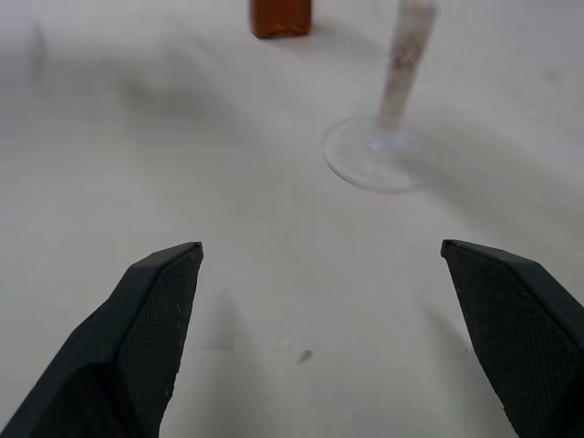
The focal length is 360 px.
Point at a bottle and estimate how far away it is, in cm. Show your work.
Position in the image: (276, 18)
Opposite edges: (251, 19), (310, 19)
Size in the image = 310 − 251 = 59 px
True size ≈ 5.2 cm
Depth = focal length × true size ÷ size in the image = 360 × 5.2 ÷ 59 = 31.7 cm
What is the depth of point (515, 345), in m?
0.07
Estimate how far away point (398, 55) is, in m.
0.17
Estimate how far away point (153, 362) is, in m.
0.07
